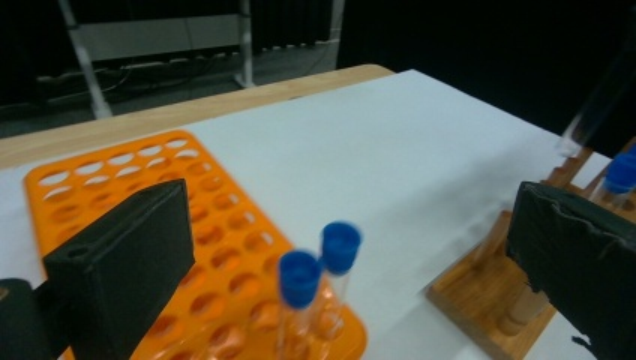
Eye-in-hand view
> camera to point 537,308 distance pls
19.1 centimetres
> Estimate how far from the lens point 570,168 is.
27.9 centimetres
> Range to point 195,26?
158.2 centimetres
